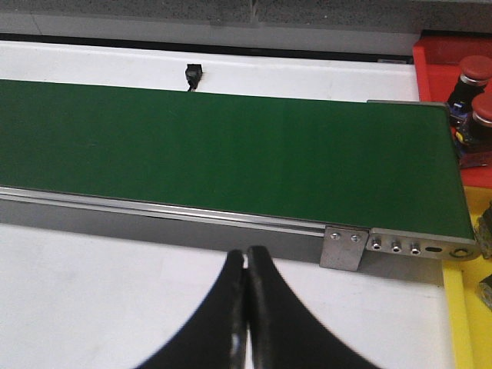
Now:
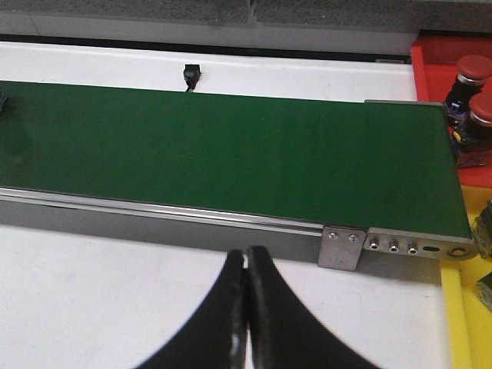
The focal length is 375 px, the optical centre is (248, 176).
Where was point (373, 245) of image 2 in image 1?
[376, 245]
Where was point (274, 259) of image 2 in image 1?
[275, 259]
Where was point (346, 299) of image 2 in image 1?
[348, 299]
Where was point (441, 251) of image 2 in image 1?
[443, 252]
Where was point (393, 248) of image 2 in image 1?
[396, 249]
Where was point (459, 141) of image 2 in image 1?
[461, 141]
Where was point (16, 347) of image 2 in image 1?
[18, 346]
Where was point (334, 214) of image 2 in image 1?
[336, 215]
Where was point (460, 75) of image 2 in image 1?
[462, 76]
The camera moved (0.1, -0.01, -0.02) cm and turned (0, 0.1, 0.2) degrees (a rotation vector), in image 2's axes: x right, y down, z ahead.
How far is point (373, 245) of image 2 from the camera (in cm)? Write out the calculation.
Same point in image 1: (376, 245)
Lens distortion: small
With the camera's turn undone = (376, 245) rotated by (0, -0.1, -0.2) degrees = (376, 245)
Parallax in x = 376 - 373 = 3 px, too small to triangulate
Estimated depth ≈ 29.3 cm
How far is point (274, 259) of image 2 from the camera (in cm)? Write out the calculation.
Same point in image 1: (275, 259)
Lens distortion: small
With the camera's turn undone = (275, 259) rotated by (0, -0.1, -0.2) degrees = (275, 259)
Parallax in x = 275 - 274 = 1 px, too small to triangulate
Estimated depth ≈ 35.6 cm
